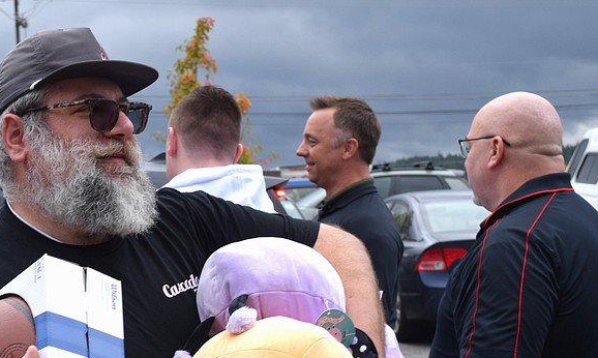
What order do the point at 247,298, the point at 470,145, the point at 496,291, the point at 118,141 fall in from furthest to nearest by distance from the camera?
the point at 470,145 > the point at 496,291 > the point at 118,141 > the point at 247,298

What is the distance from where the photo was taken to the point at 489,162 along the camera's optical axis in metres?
3.42

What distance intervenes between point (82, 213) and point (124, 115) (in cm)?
32

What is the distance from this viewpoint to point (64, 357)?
162cm

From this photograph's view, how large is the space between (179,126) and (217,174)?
56 cm

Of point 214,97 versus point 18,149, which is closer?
point 18,149

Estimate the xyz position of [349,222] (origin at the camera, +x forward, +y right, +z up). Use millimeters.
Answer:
(5109, 238, -211)

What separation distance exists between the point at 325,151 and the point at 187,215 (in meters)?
2.96

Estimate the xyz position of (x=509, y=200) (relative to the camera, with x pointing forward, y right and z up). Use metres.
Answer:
(3.28, 0.63, -0.07)

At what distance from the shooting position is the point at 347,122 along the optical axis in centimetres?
550

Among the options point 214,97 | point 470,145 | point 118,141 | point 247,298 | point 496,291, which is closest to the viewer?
point 247,298

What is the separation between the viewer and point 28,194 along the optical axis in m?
2.29

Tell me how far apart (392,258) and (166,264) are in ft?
9.15

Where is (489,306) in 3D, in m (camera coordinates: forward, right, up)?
(2.90, 0.51, -0.34)

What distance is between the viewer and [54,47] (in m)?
2.35

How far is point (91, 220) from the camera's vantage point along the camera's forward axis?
2213 mm

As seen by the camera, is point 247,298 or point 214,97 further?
point 214,97

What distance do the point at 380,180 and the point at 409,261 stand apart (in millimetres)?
7843

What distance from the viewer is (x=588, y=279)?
3.00 m

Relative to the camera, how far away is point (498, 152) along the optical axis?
340 centimetres

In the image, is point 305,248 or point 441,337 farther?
point 441,337

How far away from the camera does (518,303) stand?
9.43 feet

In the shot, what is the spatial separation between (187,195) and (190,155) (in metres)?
2.28
